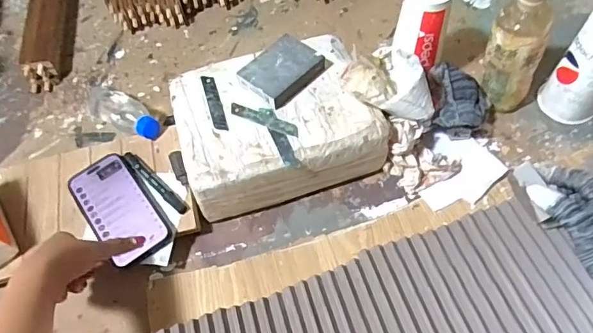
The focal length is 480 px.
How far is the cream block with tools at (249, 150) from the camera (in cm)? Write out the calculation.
Opposite edges: (185, 171), (385, 116)
Real size across the line of sight: about 28.6 cm
Size in pixels = sqrt((385 - 185)^2 + (171 - 116)^2) = 207 px
Depth = focal length * real size / size in pixels = 480 * 28.6 / 207 = 66.3 cm
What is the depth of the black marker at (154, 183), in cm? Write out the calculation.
Opposite edges: (125, 153), (185, 212)
Real size across the line of sight: about 11.2 cm
Size in pixels = sqrt((185 - 125)^2 + (212 - 153)^2) = 84 px
Depth = focal length * real size / size in pixels = 480 * 11.2 / 84 = 64.0 cm
